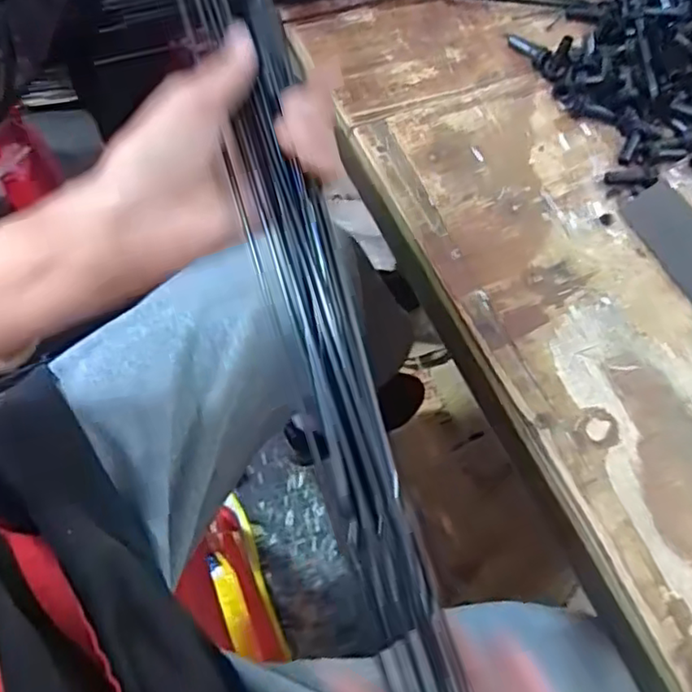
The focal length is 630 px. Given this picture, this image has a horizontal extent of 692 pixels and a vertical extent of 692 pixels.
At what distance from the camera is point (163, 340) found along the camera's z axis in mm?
469

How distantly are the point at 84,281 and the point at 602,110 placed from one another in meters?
0.430

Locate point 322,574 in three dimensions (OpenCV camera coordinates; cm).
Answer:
(-4.1, 36.0, 105.9)

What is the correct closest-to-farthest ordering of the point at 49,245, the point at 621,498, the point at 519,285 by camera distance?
the point at 49,245 < the point at 621,498 < the point at 519,285

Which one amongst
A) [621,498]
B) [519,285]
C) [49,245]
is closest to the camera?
[49,245]

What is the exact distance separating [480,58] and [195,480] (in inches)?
16.63

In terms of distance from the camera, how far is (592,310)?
0.447 m

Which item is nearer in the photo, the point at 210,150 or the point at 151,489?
the point at 210,150

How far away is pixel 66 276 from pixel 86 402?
22.6 centimetres

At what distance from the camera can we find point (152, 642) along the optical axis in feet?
1.389

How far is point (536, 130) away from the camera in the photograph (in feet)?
1.639

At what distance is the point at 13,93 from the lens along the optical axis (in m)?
0.727

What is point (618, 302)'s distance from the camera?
0.451 metres

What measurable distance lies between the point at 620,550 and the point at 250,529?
76.4 centimetres

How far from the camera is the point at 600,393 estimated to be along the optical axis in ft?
1.396

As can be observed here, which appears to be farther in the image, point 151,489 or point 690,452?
point 151,489

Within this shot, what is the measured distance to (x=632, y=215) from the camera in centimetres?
47.9

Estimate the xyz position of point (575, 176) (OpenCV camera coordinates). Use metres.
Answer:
(0.179, -0.134, 0.488)

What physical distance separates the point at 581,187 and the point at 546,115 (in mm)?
73

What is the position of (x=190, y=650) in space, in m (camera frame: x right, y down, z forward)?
(-0.103, 0.196, 0.433)

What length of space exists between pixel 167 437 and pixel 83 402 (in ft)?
0.229

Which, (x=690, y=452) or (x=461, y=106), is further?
(x=461, y=106)

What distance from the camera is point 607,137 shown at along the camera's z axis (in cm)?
50.2
